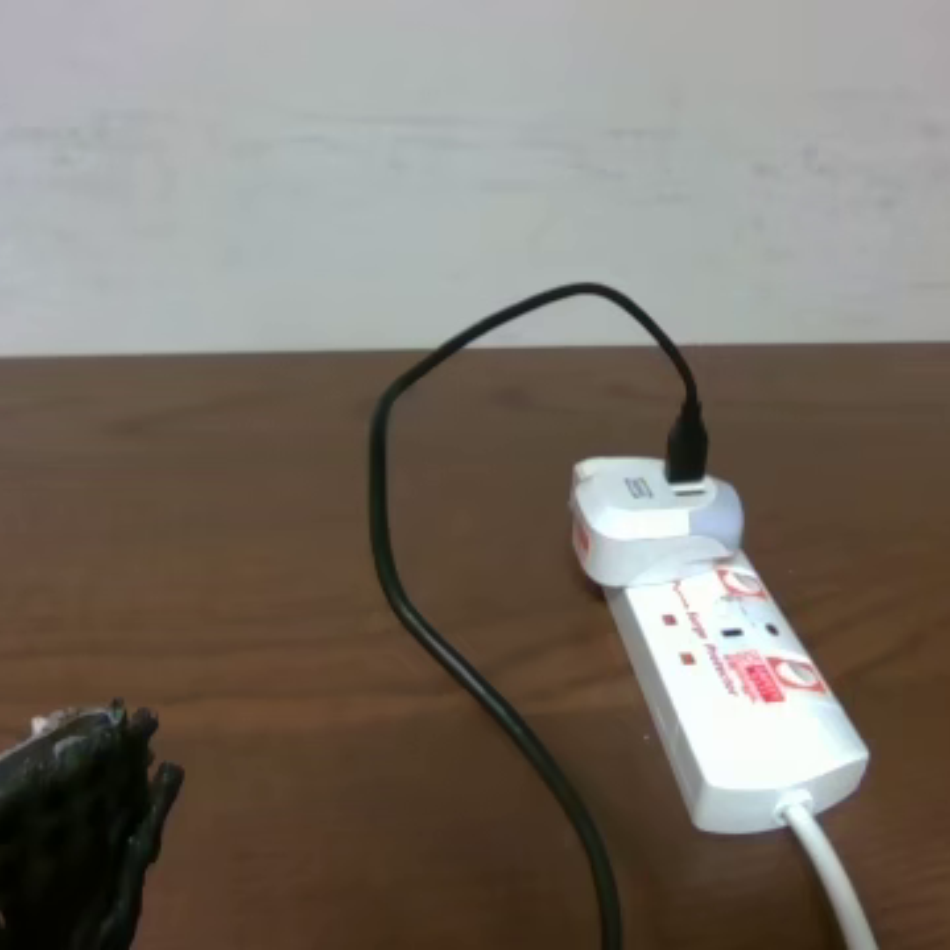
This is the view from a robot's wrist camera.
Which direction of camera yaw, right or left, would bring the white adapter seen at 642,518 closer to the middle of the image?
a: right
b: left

a: right

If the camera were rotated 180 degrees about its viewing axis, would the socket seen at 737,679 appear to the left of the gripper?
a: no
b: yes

b: yes

